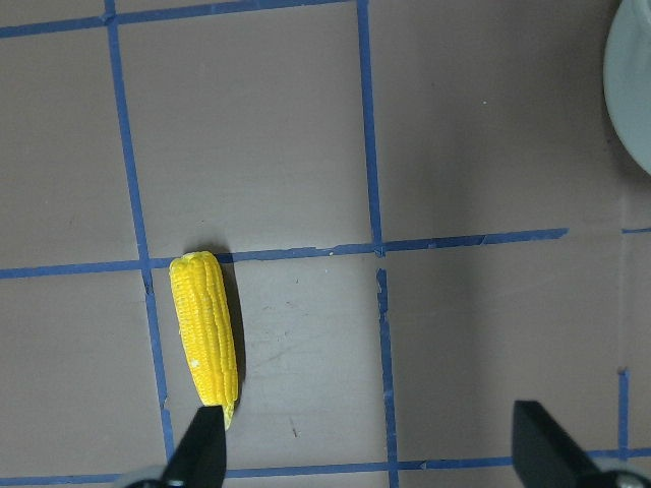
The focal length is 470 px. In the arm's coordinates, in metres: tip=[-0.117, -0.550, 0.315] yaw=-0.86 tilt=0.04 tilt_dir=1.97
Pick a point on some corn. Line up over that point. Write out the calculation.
Corn: pixel (195, 273)
Going straight down, the gripper lands at: (354, 269)
Offset right in the picture ≈ -0.151 m
Offset up in the picture ≈ 0.004 m
Picture right, in the arm's axes = (cos(yaw), sin(yaw)) = (cos(-0.86), sin(-0.86)) = (0.652, -0.758)
Picture up, in the arm's axes = (-sin(yaw), cos(yaw)) = (0.758, 0.652)
Move = offset right × picture right + offset up × picture up = -0.151 × (0.652, -0.758) + 0.004 × (0.758, 0.652) = (-0.095, 0.117) m
Target = tip + move = (-0.117, -0.550) + (-0.095, 0.117) = (-0.212, -0.433) m
Distance to move = √((-0.095)² + 0.117²) = 0.151 m
Lined up before the move (within 0.02 m)? 0.151 ≥ 0.02, so no
